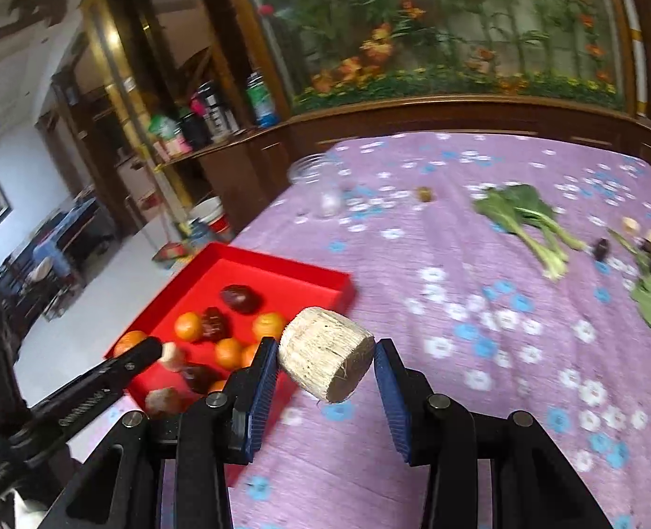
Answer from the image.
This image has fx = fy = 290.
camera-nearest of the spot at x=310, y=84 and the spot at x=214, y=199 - The spot at x=310, y=84.
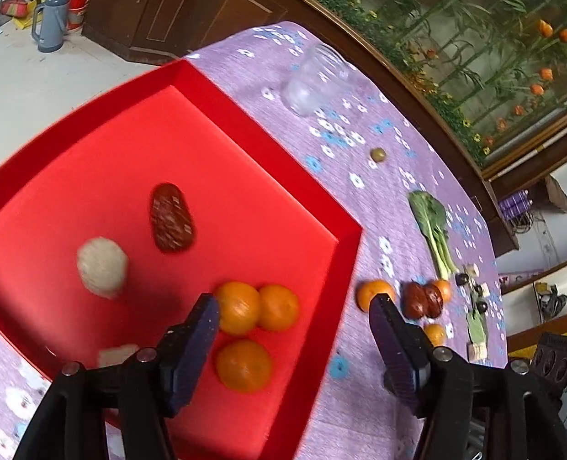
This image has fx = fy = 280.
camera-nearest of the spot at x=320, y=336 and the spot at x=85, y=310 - The spot at x=85, y=310.
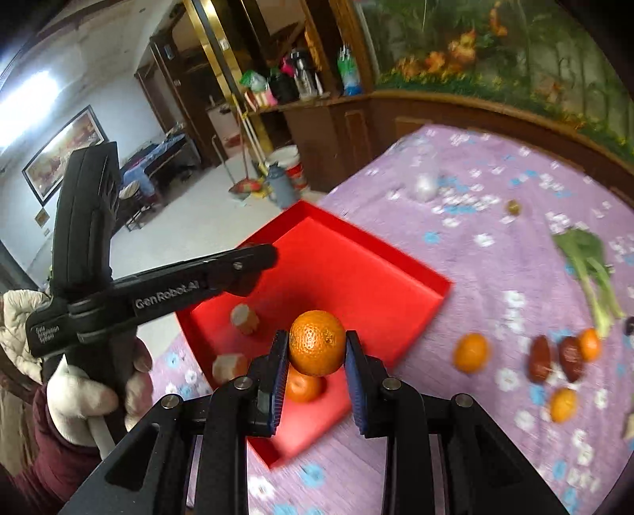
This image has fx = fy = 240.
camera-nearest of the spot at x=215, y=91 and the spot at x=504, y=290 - The spot at x=504, y=290.
